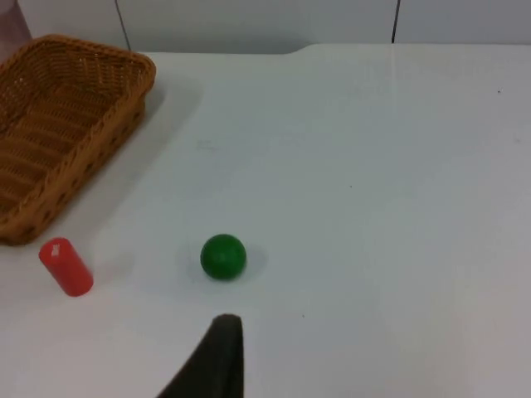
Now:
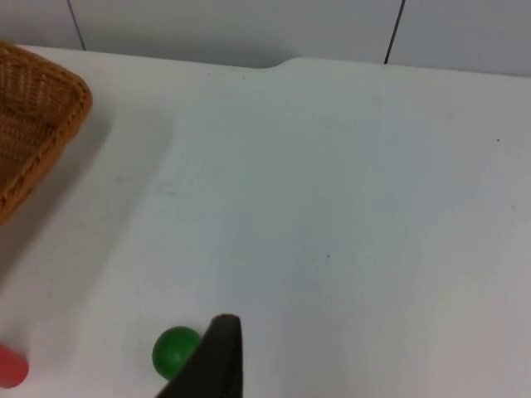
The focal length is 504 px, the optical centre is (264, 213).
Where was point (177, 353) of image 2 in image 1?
[222, 253]
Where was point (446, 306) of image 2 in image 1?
[460, 219]
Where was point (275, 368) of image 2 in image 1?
[308, 272]
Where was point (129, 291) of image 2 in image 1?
[176, 221]
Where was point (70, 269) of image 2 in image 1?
[126, 208]
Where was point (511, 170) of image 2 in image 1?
[512, 114]
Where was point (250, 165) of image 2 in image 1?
[277, 125]
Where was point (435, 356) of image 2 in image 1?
[452, 257]
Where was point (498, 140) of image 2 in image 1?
[498, 93]
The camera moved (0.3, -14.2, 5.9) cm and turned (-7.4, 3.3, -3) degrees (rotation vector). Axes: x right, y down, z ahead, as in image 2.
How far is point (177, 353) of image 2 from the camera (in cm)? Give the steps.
Match in image 1: (222, 253)
Lens distortion: small
With the camera's turn undone = (222, 253) rotated by (7.4, -3.3, 3) degrees = (192, 185)
Parallax in y = 185 - 353 = -168 px
Pixels from centre = 185 - 213 = -28 px
Depth = (focal length * move down - pixels from centre * move ahead) / parallax = (504 * (-14.2) - (-28) * 5.9) / (-168) = (-7156.8 - (-165.2)) / (-168) = -6991.6 / (-168) = 41.6 cm
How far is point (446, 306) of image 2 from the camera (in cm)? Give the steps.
Match in image 1: (460, 219)
Lens distortion: small
With the camera's turn undone = (460, 219) rotated by (7.4, -3.3, 3) degrees = (429, 164)
Parallax in y = 164 - 306 = -142 px
Pixels from centre = 164 - 213 = -49 px
Depth = (focal length * move down - pixels from centre * move ahead) / parallax = (504 * (-14.2) - (-49) * 5.9) / (-142) = (-7156.8 - (-289.1)) / (-142) = -6867.7 / (-142) = 48.4 cm
